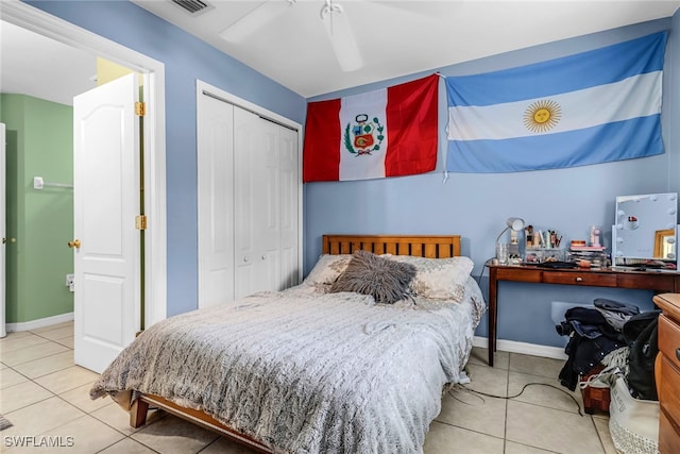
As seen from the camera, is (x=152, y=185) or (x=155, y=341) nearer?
(x=155, y=341)

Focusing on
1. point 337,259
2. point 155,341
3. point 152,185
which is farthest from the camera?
point 337,259

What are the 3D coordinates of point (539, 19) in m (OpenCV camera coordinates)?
(1.41, -1.47, 2.43)

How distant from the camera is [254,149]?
126 inches

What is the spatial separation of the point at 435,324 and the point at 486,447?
0.61m

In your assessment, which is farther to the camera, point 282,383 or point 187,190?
point 187,190

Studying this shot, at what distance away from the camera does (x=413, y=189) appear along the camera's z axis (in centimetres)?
330

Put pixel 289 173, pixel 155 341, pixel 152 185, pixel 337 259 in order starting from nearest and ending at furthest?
pixel 155 341
pixel 152 185
pixel 337 259
pixel 289 173

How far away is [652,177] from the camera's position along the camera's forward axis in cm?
247

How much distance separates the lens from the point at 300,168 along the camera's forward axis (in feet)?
12.6

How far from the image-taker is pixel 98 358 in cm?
258

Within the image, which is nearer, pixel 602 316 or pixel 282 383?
pixel 282 383

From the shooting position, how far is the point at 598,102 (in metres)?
2.57

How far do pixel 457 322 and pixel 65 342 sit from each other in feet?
11.6

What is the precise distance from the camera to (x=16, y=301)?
3.66 meters

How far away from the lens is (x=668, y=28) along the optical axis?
2412 mm

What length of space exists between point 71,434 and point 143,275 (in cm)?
96

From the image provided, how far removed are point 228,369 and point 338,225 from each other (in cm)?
238

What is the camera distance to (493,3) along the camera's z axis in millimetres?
2248

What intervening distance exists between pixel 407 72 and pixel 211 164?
199 centimetres

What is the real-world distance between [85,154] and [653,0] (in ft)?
13.7

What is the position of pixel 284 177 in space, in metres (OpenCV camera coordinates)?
(-0.58, -0.52, 3.59)

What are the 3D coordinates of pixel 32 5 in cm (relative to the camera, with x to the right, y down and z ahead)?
(-158, -113, 176)
